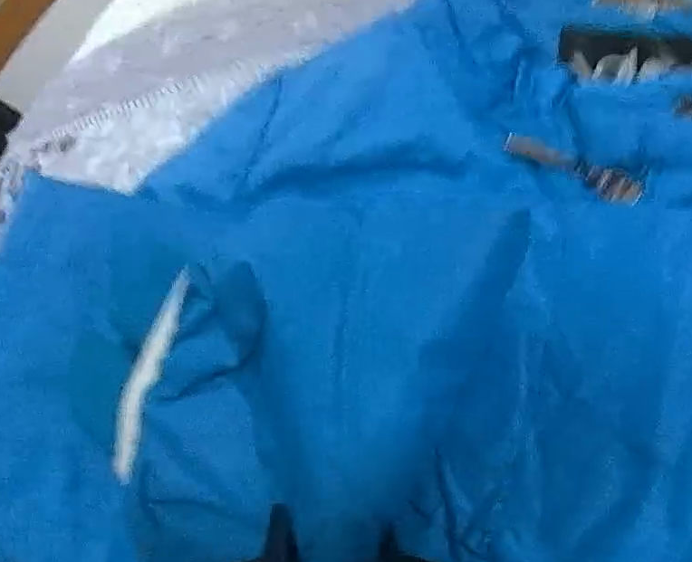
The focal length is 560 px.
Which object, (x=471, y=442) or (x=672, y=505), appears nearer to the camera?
(x=672, y=505)

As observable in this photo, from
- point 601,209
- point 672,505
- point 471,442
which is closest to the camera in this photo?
point 672,505

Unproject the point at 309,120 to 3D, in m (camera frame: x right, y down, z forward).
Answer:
(-0.016, -0.074, 0.249)

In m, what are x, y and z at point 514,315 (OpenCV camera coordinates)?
(0.049, 0.009, 0.156)

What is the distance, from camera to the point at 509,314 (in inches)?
6.15

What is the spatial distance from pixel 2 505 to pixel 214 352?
9.8 centimetres

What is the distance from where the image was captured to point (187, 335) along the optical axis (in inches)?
6.81

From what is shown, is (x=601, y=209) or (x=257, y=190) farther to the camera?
(x=257, y=190)

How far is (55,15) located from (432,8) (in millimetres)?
1565

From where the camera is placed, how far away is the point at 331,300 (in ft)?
0.51

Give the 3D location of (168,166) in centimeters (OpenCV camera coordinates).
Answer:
(-9.6, -6.5, 29.2)

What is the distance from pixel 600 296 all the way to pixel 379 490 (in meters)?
0.09

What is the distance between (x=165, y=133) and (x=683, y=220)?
12.60 inches

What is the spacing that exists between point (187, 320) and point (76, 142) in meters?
0.37

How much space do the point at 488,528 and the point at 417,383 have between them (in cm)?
4.2

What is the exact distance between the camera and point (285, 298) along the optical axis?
0.539ft

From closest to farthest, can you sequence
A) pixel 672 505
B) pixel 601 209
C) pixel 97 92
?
pixel 672 505, pixel 601 209, pixel 97 92

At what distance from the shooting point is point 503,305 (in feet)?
0.52

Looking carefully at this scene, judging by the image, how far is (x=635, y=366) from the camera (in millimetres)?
135

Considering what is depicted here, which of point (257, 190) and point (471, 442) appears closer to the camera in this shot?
point (471, 442)

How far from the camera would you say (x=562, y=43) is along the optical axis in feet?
0.68

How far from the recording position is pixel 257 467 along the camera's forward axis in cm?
14.1

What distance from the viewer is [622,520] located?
0.11 m
